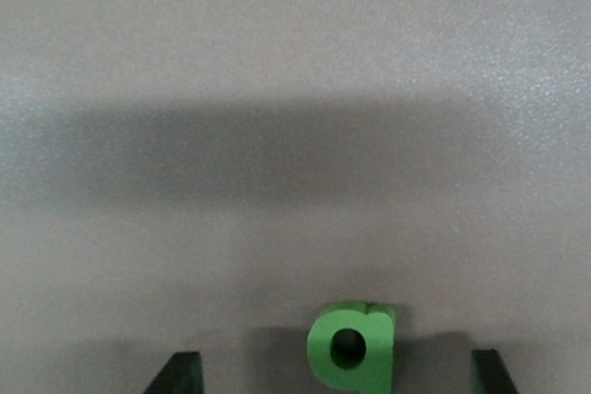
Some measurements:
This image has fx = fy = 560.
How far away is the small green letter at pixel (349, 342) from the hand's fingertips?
Approx. 8 mm.
